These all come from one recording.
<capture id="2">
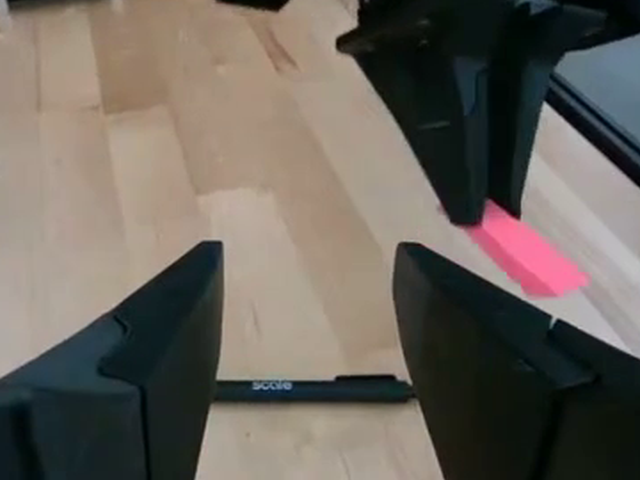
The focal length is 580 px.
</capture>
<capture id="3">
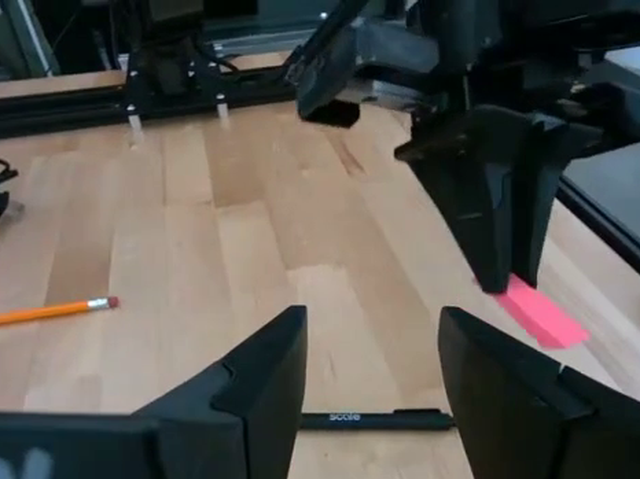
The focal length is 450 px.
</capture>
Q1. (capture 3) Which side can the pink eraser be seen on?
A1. Right

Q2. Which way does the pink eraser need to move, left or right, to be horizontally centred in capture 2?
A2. Left

